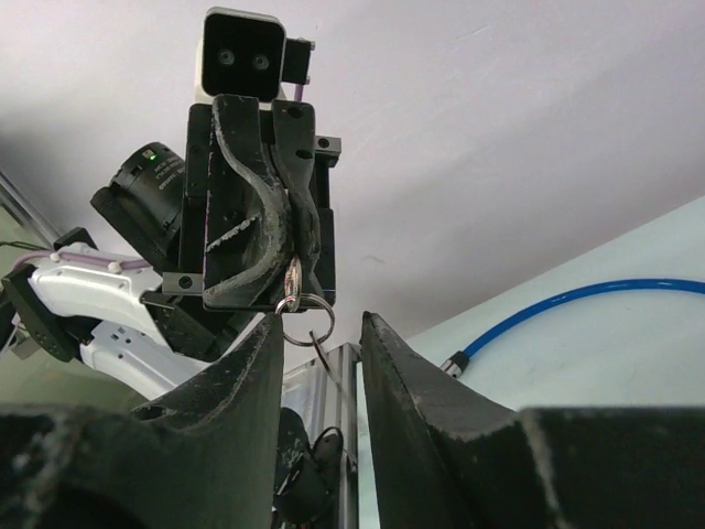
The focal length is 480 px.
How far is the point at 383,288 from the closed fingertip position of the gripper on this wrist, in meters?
0.642

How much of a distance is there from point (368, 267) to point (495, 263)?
20.0 centimetres

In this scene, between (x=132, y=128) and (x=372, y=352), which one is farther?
(x=132, y=128)

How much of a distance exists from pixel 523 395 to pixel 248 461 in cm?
52.2

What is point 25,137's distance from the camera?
0.679 m

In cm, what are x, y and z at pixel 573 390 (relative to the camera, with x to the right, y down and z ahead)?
(23.0, 13.2, 50.8)

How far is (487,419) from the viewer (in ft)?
0.228

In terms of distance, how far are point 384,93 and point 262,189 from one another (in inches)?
21.21

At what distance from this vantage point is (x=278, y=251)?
0.465 ft

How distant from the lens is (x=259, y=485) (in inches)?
3.23

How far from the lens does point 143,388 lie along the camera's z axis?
49.3 centimetres

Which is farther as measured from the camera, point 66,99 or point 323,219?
point 66,99

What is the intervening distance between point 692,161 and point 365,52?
0.485 meters

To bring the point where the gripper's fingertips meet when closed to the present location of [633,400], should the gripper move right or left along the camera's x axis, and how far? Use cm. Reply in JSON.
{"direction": "right", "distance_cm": 27.6}

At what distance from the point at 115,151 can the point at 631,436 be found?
2.545ft

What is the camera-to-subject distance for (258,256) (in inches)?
6.72

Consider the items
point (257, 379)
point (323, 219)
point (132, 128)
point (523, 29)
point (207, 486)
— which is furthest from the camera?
point (132, 128)

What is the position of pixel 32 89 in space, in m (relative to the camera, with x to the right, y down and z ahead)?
(-0.459, -0.251, 0.648)

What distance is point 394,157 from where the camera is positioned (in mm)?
693

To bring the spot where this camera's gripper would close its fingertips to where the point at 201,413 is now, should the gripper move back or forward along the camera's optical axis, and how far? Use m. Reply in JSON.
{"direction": "back", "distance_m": 0.080}

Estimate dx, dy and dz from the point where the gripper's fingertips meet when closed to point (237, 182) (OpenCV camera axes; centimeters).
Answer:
(-4.4, -5.6, 6.9)

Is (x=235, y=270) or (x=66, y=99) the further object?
(x=66, y=99)

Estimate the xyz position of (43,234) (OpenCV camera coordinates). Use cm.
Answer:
(-50.2, -4.9, 73.6)

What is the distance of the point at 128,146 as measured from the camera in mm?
685

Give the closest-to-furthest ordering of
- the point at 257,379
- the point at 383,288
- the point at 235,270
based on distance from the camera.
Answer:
the point at 257,379
the point at 235,270
the point at 383,288

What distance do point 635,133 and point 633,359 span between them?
0.347 m

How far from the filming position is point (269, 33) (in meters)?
0.241
